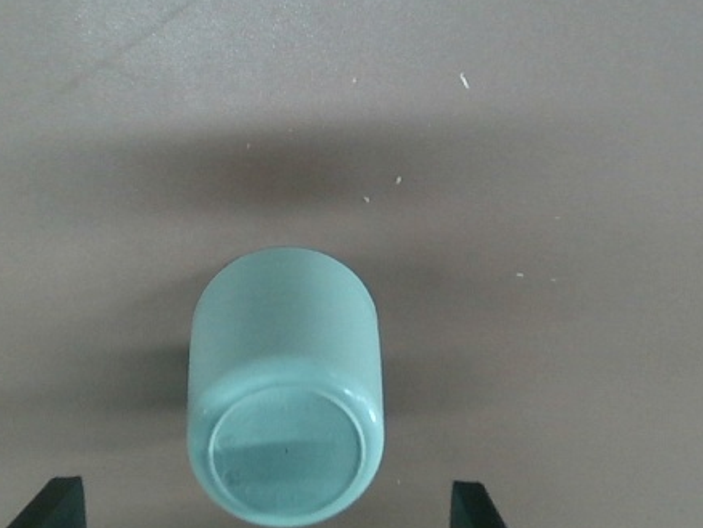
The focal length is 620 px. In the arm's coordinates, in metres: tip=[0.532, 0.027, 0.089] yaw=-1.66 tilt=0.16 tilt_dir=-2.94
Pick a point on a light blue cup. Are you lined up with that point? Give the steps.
Light blue cup: pixel (284, 403)
Going straight down, the gripper lands at: (274, 471)
Error right in the picture ≈ 0.003 m
Error up in the picture ≈ 0.022 m
Picture right, in the arm's axes = (cos(yaw), sin(yaw)) = (cos(-1.66), sin(-1.66)) = (-0.089, -0.996)
Picture up, in the arm's axes = (-sin(yaw), cos(yaw)) = (0.996, -0.089)
Move = error right · picture right + error up · picture up = 0.003 · (-0.089, -0.996) + 0.022 · (0.996, -0.089) = (0.022, -0.005) m
Target = tip + move = (0.532, 0.027) + (0.022, -0.005) = (0.554, 0.022) m
Distance to move = √(0.022² + (-0.005)²) = 0.023 m
Lined up (within 0.02 m)? 0.023 ≥ 0.02, so no
